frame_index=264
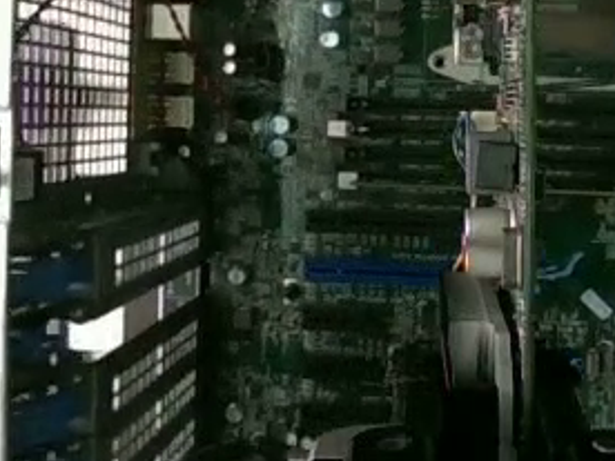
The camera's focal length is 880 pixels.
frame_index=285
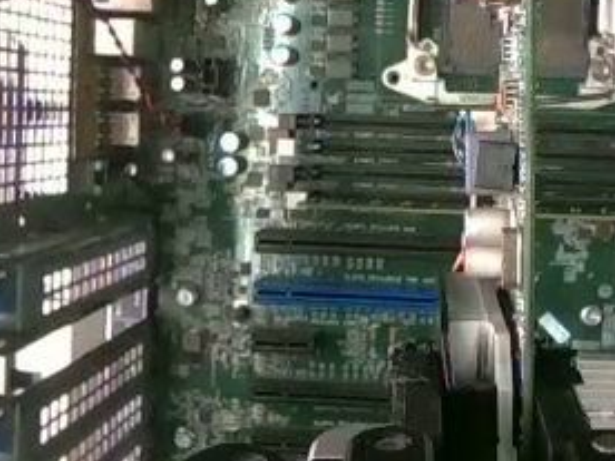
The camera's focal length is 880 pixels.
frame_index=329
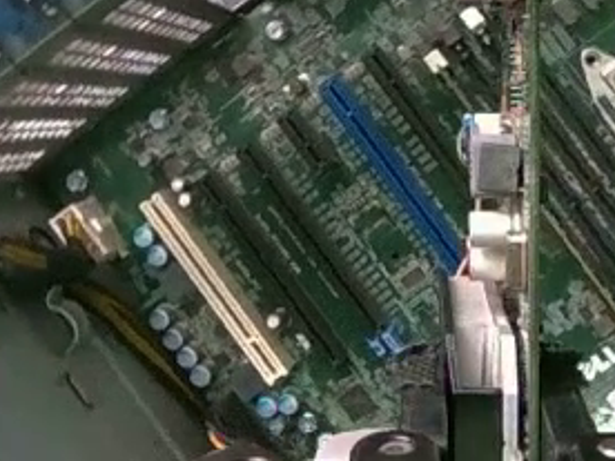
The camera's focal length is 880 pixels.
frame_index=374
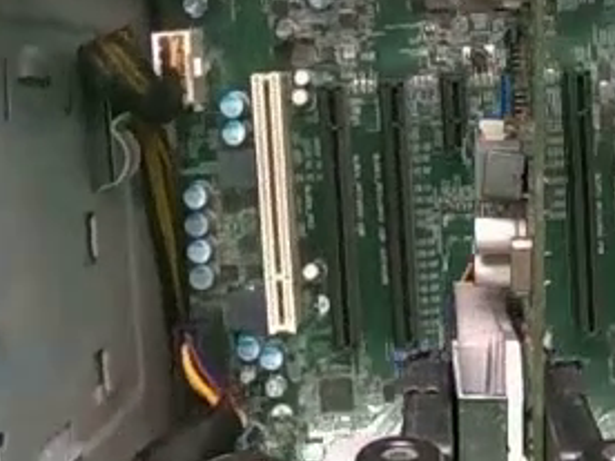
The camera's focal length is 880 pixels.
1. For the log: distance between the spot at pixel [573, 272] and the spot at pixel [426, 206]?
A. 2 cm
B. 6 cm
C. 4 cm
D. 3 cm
B
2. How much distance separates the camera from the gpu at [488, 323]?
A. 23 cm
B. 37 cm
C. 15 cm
C
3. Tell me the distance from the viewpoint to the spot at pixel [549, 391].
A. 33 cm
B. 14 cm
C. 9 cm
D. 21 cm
B
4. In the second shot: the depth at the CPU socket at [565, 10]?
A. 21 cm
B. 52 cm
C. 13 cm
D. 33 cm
D
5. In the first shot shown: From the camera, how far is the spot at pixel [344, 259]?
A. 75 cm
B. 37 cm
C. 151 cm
B
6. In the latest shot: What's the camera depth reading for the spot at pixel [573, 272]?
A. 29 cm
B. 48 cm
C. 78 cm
A
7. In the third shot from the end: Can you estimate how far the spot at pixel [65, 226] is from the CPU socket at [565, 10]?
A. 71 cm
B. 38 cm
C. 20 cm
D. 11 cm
C
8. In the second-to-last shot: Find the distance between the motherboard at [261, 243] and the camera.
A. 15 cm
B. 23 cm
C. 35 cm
C
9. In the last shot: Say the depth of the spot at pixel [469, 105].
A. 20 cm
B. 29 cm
B
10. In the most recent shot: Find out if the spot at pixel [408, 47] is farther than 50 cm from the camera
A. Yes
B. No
B
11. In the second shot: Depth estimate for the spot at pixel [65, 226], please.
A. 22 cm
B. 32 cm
B
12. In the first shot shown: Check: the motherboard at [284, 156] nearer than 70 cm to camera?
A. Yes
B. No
A
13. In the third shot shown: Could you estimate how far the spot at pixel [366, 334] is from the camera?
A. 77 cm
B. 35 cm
B
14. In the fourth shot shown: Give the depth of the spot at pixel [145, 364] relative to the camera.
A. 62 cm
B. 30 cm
B
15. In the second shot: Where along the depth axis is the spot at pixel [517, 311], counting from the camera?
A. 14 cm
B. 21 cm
A
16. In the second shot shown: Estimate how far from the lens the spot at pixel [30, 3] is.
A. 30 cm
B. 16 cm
A
